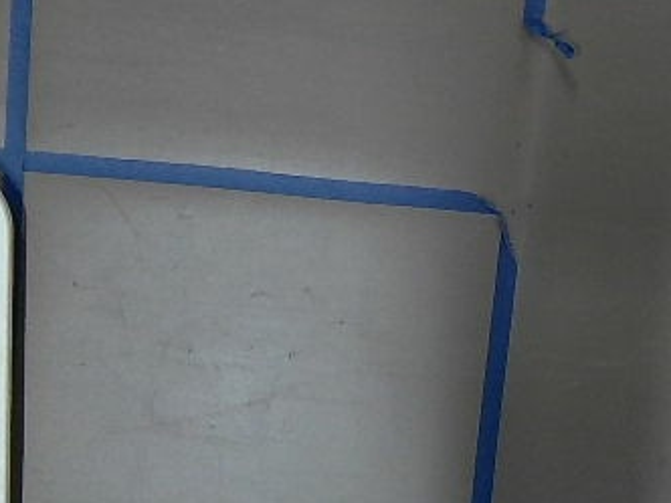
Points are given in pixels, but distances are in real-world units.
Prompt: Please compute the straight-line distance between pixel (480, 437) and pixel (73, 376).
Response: 204 mm

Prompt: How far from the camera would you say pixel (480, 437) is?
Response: 466 mm

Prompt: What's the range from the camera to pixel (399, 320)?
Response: 463 mm

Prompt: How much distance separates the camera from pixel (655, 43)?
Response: 432 mm

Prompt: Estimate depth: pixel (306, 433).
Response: 476 mm

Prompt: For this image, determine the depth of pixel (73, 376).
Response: 484 mm

